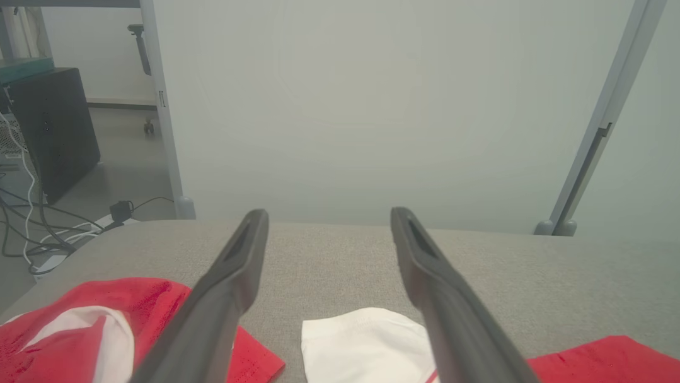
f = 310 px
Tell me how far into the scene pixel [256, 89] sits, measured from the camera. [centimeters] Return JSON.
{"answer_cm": 68.3}
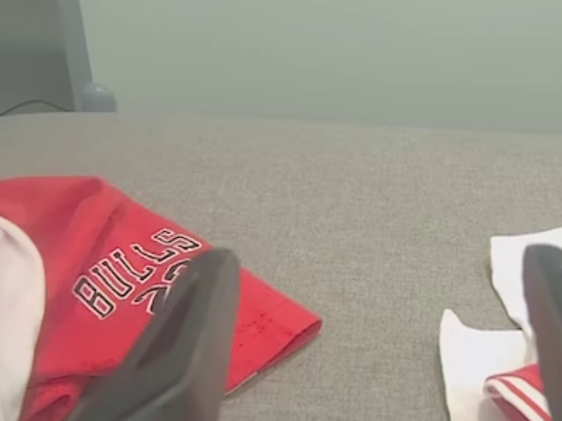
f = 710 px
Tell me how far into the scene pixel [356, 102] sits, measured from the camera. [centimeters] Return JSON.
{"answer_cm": 85.4}
